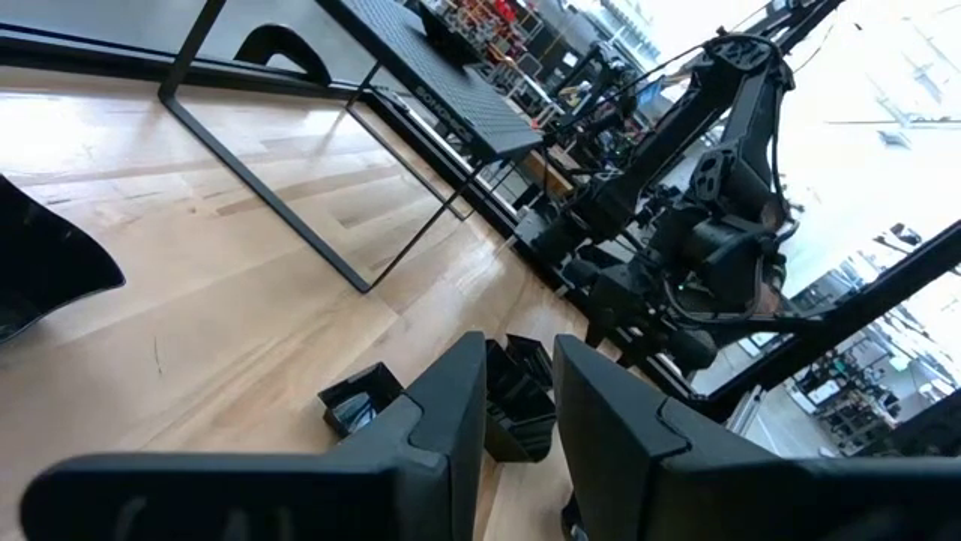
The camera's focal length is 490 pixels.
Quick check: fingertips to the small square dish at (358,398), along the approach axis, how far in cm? 16.0
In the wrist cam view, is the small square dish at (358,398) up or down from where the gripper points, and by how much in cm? 11.9 down
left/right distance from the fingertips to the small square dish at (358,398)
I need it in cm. 8.9 to the left
